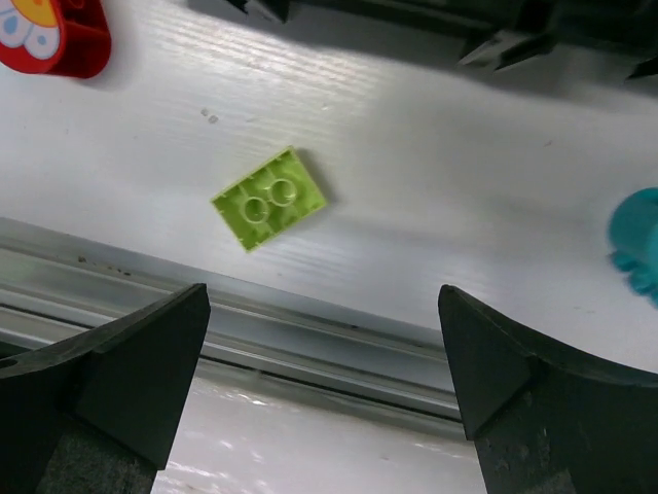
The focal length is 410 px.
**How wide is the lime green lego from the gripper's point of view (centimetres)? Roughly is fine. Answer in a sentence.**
Side to side, the width of the lime green lego is about 3 cm.

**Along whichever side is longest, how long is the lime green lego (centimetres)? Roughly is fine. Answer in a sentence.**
A ruler laid along the lime green lego would read about 5 cm.

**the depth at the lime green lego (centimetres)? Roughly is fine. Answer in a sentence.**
The lime green lego is at a depth of 19 cm.

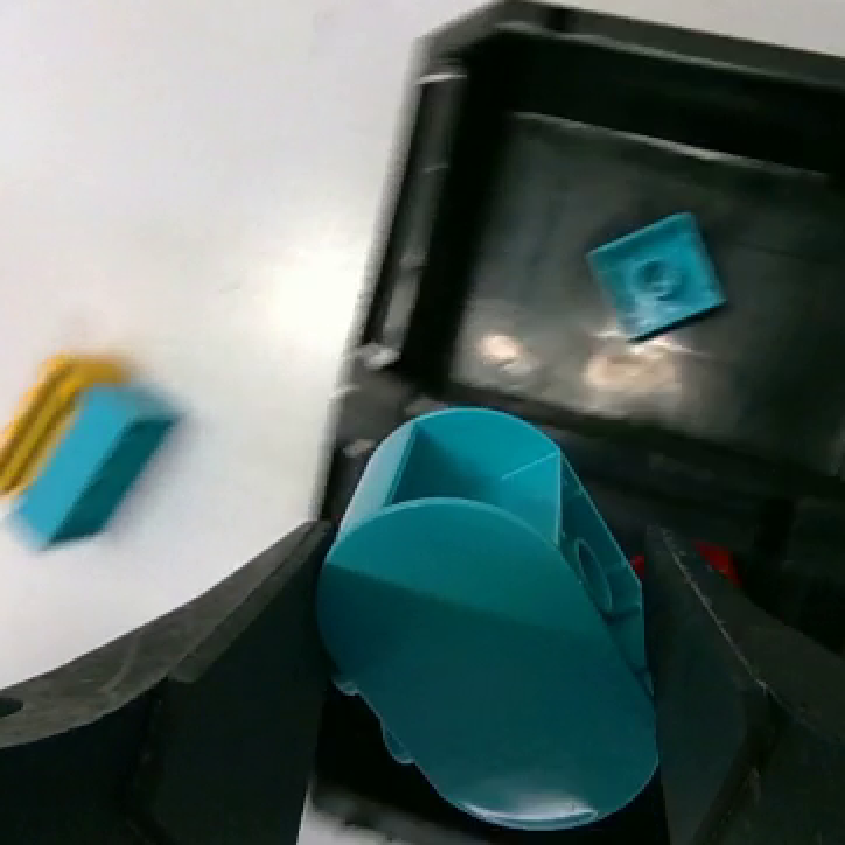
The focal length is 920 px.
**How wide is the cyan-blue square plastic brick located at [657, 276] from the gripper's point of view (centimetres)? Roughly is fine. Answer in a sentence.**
Side to side, the width of the cyan-blue square plastic brick located at [657, 276] is about 3 cm.

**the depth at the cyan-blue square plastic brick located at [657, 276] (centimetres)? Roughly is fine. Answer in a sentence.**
The cyan-blue square plastic brick located at [657, 276] is at a depth of 30 cm.

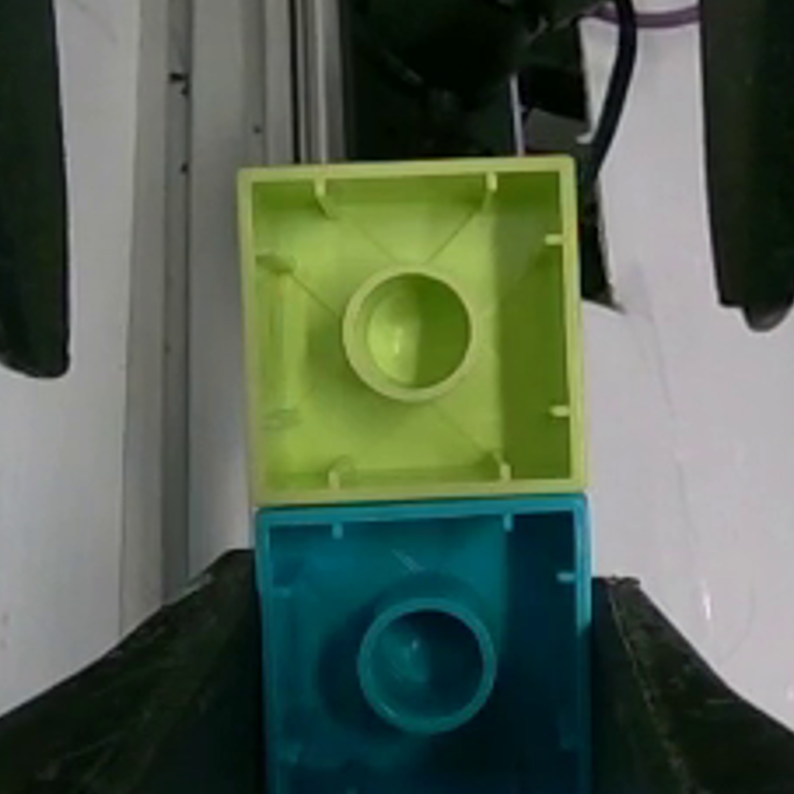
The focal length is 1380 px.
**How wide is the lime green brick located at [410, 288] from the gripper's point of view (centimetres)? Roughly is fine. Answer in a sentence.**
Side to side, the width of the lime green brick located at [410, 288] is about 3 cm.

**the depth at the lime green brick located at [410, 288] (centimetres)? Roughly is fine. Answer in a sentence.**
The lime green brick located at [410, 288] is at a depth of 13 cm.

